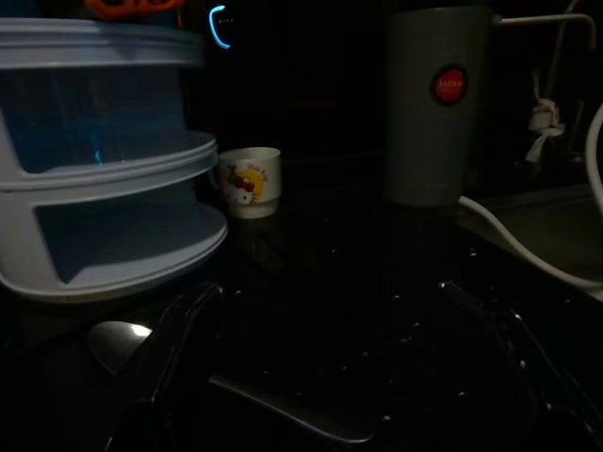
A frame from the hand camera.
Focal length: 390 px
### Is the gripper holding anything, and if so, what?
The dark gripper fingers are over a metal spoon lying on the counter, but it's too dark to tell whether they are gripping it.

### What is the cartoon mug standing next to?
The mug is standing just to the right of the white tiered organizer.

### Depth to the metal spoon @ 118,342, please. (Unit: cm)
Close to 26.1 cm.

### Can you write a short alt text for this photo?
A dimly lit dark counter with a spoon, a Hello Kitty mug, a white tiered organizer and a grey cylinder with a red and black round label.

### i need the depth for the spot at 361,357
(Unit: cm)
The camera is 26.4 cm from the spot at 361,357.

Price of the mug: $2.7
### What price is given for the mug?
$2.7

